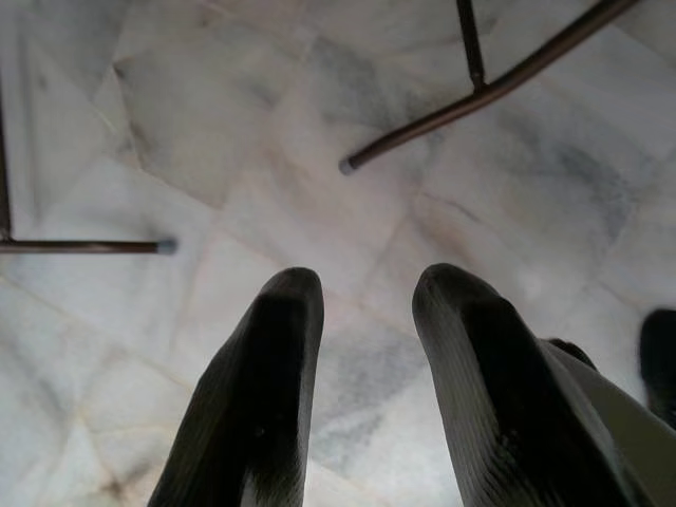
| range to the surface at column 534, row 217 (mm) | 626 |
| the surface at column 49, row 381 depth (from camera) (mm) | 787 |
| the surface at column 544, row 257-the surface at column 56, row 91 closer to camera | surface at column 544, row 257 |
